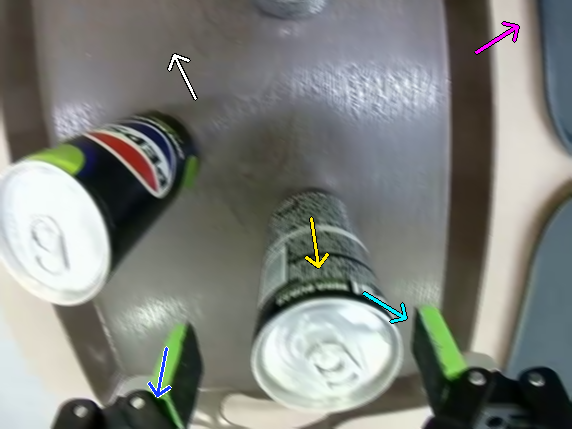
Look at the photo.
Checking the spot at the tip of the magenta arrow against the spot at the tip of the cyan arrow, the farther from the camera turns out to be the spot at the tip of the cyan arrow.
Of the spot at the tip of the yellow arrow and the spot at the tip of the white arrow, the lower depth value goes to the spot at the tip of the yellow arrow.
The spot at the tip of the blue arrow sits 9.5 centimetres from the camera.
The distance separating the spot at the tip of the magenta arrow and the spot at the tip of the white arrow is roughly 20.6 centimetres.
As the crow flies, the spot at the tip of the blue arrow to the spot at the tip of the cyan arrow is 20.9 centimetres.
